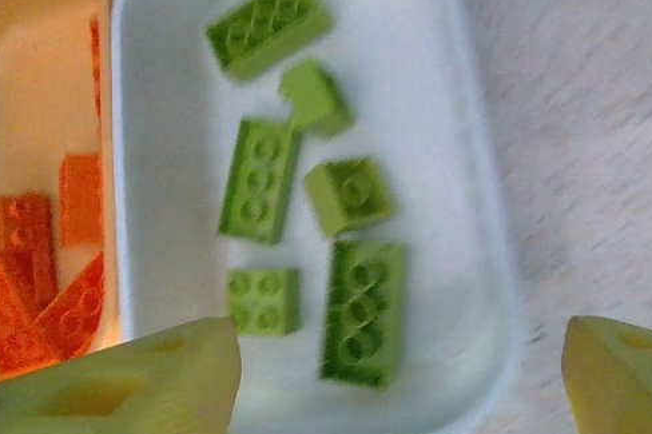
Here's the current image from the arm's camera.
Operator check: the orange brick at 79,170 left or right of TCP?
left
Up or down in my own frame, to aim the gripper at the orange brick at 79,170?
down
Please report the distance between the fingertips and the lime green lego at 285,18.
217 millimetres
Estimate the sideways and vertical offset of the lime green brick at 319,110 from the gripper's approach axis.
left 36 millimetres and down 20 millimetres
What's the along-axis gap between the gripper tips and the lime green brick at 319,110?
162 millimetres
